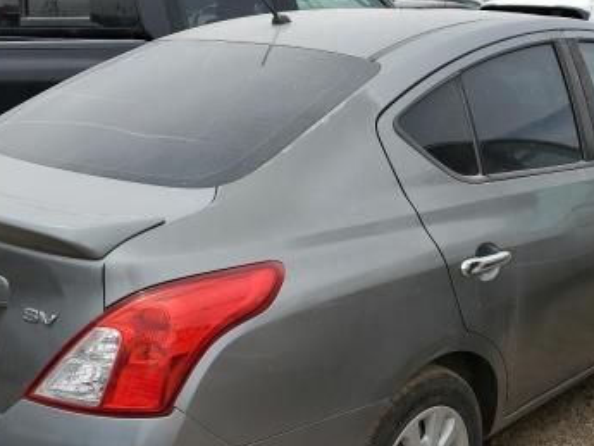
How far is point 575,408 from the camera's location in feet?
12.2

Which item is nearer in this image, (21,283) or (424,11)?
(21,283)

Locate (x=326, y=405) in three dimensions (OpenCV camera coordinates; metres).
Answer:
(0.07, 0.44, 2.16)

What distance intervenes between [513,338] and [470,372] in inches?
6.7

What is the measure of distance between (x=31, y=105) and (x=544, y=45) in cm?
176

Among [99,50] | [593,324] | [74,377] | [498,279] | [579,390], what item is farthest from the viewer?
[99,50]

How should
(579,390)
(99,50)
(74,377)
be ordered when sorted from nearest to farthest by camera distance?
1. (74,377)
2. (579,390)
3. (99,50)

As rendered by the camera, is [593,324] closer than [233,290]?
No

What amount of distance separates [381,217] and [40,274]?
874 millimetres

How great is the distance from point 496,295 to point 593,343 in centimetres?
80

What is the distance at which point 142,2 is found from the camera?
17.3 feet

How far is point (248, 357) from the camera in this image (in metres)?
1.98

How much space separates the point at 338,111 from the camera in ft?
8.12

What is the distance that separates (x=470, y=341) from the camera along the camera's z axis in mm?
2580

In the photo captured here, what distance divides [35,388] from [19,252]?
0.30m

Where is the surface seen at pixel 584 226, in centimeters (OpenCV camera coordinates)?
(96, 1, 304)

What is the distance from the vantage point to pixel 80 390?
194 centimetres

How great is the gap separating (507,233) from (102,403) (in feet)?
4.43

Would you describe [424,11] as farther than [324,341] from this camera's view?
Yes

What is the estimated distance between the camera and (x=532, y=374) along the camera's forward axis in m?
2.96

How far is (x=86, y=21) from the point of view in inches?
221

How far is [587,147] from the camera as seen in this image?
322 centimetres

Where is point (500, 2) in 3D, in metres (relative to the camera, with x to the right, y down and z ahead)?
(2.13, -2.29, 9.74)
